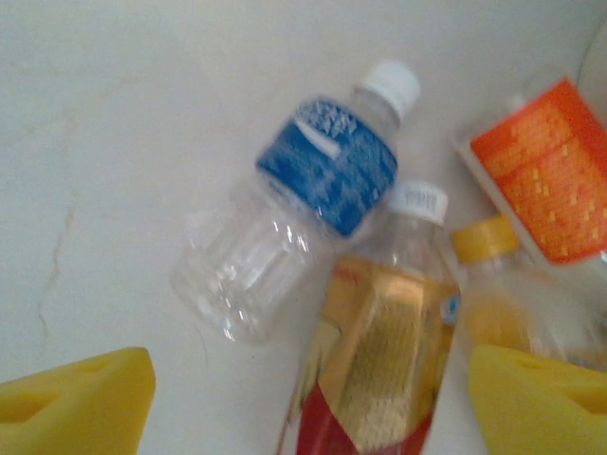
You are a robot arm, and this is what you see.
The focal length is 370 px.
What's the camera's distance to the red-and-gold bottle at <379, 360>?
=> approx. 16.0 cm
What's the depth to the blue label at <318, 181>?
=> approx. 16.9 cm
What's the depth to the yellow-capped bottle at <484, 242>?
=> approx. 18.2 cm
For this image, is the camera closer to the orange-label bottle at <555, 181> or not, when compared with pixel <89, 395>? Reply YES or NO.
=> NO
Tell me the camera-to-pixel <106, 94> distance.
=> approx. 24.7 cm
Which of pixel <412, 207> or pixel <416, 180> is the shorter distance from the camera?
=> pixel <412, 207>
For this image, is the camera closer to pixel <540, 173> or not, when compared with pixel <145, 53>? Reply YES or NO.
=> YES
